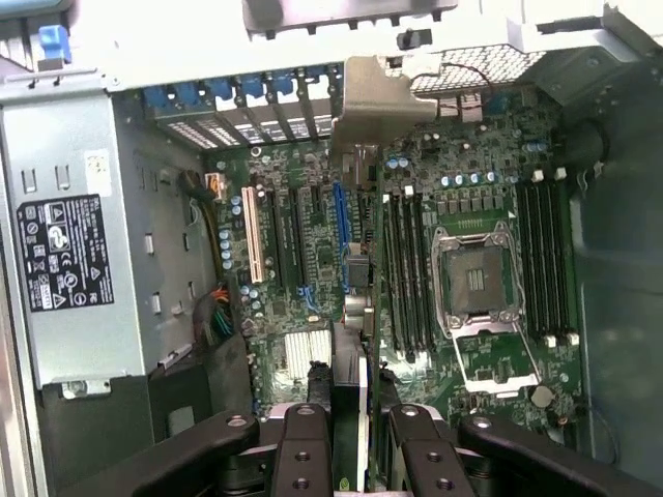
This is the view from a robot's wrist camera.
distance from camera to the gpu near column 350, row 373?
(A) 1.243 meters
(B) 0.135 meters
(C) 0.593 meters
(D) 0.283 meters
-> B
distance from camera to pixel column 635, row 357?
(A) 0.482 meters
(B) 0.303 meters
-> B
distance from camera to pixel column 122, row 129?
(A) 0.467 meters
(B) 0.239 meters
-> B
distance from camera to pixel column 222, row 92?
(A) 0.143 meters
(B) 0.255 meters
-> B
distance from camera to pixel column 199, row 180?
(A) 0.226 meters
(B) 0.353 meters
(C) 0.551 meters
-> B
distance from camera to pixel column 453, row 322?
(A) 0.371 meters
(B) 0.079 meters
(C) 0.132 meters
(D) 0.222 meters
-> A
